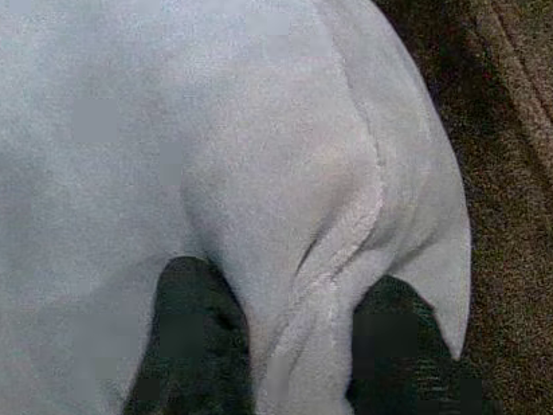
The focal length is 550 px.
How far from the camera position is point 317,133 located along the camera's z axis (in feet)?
0.28

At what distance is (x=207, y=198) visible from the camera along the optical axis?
0.296 feet

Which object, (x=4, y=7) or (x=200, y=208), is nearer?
(x=200, y=208)

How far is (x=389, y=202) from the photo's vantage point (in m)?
0.08

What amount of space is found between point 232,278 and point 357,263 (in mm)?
20

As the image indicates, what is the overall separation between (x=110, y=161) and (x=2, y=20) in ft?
0.23

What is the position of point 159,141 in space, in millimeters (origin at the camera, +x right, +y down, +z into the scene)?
(-21, -11, 96)

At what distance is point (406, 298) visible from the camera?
0.08 meters

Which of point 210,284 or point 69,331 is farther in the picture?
point 69,331

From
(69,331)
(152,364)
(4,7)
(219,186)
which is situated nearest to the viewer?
(152,364)

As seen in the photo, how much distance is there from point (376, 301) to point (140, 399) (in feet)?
0.11

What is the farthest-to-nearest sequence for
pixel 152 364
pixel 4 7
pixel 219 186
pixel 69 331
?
pixel 4 7 > pixel 69 331 > pixel 219 186 > pixel 152 364

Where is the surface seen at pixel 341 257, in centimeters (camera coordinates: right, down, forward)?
(1.0, 0.8, 8.2)

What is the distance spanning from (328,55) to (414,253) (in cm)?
3.6

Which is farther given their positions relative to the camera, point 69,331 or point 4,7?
point 4,7

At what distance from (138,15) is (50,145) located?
0.04 m

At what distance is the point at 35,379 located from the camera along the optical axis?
0.13m

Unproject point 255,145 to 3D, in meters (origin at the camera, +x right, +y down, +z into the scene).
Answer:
(-0.003, -0.009, 0.084)

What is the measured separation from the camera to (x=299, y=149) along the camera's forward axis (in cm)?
8.3

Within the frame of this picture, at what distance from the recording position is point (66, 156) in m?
0.11

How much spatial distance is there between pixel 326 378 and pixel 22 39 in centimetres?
11.4

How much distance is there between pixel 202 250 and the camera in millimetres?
91

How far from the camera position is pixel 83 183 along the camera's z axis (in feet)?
0.36
